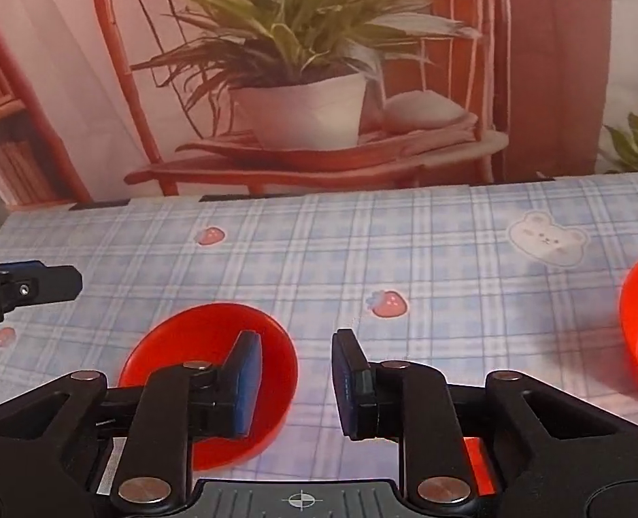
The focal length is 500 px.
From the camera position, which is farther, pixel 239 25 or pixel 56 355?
pixel 239 25

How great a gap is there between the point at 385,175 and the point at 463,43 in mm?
181

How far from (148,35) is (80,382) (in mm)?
482

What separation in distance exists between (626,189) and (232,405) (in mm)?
432

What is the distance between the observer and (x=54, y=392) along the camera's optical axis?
3.17 inches

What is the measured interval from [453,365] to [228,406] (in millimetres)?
265

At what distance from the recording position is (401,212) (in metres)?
0.438

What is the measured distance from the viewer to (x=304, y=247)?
43.3cm

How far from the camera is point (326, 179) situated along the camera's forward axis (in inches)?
22.92

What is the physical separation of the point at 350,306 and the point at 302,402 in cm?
8.3

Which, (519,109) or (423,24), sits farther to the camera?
(519,109)

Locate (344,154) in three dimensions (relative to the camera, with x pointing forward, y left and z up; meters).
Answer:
(0.558, -0.029, 0.115)

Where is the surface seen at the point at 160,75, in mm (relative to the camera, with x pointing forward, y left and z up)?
(511, 171, 198)

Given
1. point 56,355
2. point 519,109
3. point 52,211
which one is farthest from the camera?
point 52,211

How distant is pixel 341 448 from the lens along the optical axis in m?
0.306

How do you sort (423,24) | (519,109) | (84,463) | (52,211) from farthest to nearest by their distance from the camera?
(52,211) > (519,109) > (423,24) > (84,463)

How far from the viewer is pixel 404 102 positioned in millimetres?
512

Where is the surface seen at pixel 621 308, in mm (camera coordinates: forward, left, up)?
(263, -179, -32)

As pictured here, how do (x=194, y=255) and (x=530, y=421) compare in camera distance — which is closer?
(x=530, y=421)

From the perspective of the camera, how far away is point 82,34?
1.561ft

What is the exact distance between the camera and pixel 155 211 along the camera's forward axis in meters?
0.518

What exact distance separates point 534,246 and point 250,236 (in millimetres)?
244

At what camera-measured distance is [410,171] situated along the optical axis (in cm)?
57.0
